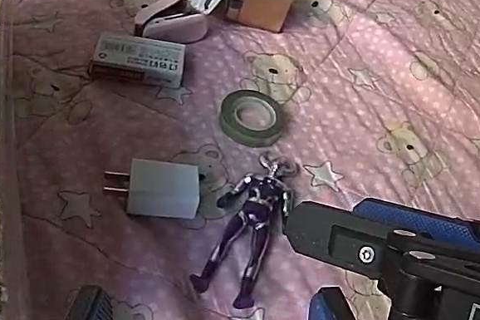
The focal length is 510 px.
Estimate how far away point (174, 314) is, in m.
0.27
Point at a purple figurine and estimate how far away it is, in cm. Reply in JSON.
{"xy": [252, 223], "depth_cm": 31.3}
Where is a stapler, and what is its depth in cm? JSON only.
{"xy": [179, 17], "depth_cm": 40.8}
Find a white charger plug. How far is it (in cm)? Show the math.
Pixel: (159, 186)
Edges: (105, 184), (199, 192)
Span in the image = sqrt((199 - 105)^2 + (192 - 184)^2) = 94 px
Real span ≈ 6.0 cm
Depth = focal length * real span / span in the image = 510 * 6.0 / 94 = 32.6 cm
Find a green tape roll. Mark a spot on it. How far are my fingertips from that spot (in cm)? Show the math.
Where the fingertips would meet: at (208, 299), depth ≈ 13.1 cm
Green tape roll: at (252, 119), depth ≈ 37.9 cm
Ahead = object depth - fingertip depth = 37.9 - 13.1 = 24.8 cm
Right of the fingertips ≈ 3.2 cm
Down from the fingertips ≈ -7.0 cm
Total distance = sqrt(ahead^2 + right^2 + down^2) = sqrt(24.8^2 + 3.2^2 + (-7.0)^2) = 26.0 cm
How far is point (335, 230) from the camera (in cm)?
16.6
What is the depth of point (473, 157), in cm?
40.2
